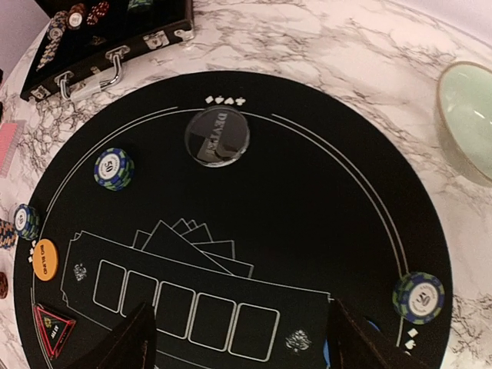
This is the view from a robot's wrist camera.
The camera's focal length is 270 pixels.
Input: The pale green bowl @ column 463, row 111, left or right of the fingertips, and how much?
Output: right: 20.8 cm
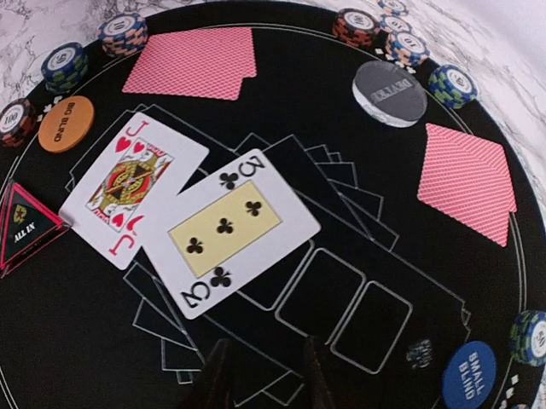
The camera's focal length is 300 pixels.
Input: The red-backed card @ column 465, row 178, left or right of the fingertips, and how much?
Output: right: 14.8 cm
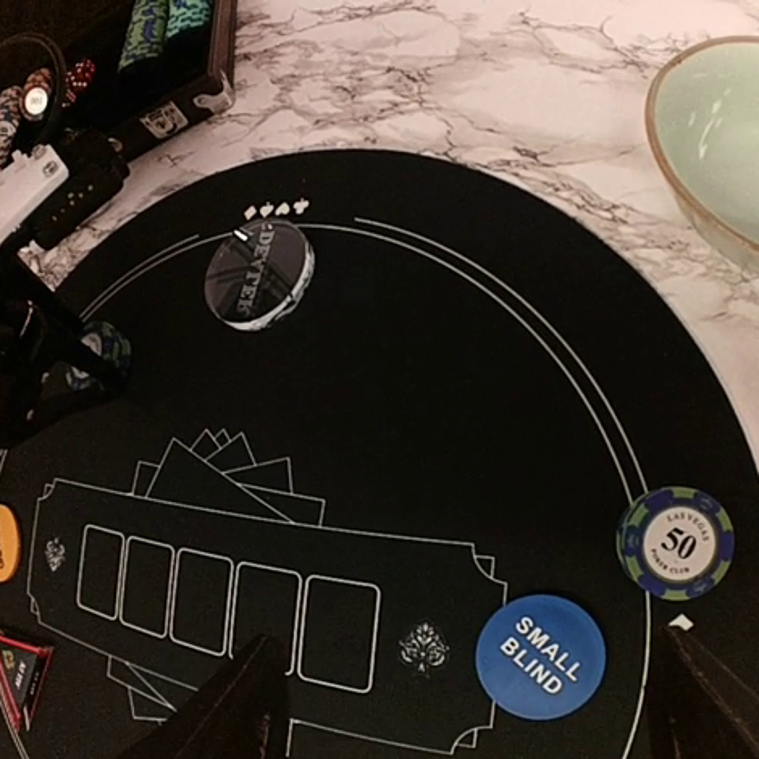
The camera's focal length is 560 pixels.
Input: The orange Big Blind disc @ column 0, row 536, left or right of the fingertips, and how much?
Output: left: 29.0 cm
